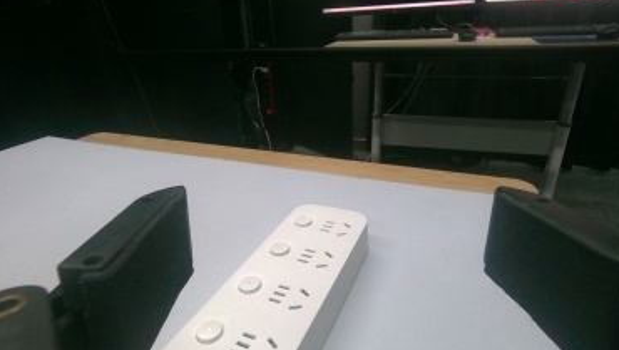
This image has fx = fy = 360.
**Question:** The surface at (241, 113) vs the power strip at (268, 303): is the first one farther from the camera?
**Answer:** yep

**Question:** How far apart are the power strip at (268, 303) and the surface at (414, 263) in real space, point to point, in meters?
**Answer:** 0.139m

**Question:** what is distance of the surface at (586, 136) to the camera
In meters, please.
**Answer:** 2.019m

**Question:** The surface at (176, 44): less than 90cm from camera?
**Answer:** nope

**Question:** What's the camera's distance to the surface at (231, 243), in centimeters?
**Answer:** 33.7cm

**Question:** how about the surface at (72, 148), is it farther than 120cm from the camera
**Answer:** nope

